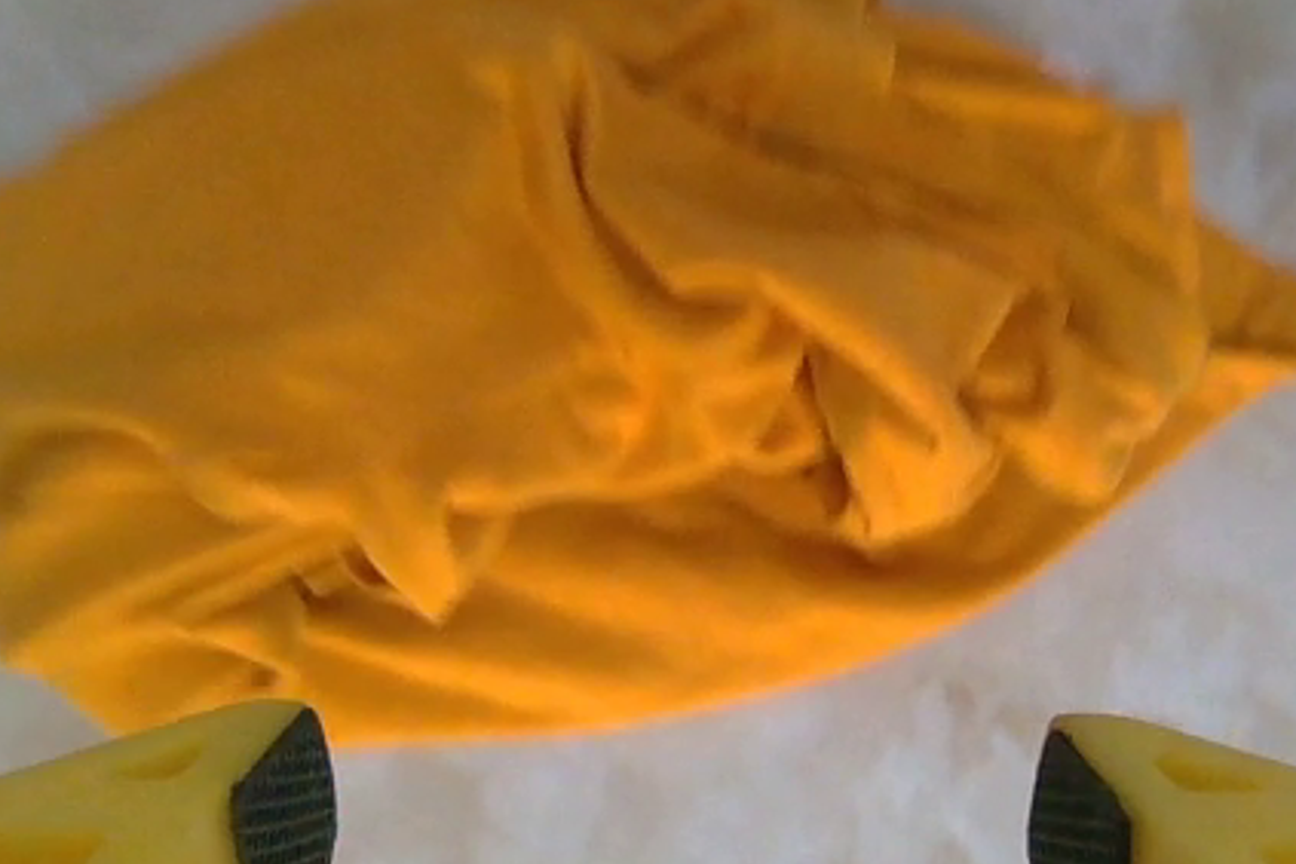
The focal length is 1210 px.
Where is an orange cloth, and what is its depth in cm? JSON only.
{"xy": [614, 320], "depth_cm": 22.7}
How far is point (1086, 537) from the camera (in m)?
0.319
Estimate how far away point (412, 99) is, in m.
0.222
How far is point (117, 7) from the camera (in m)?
0.273
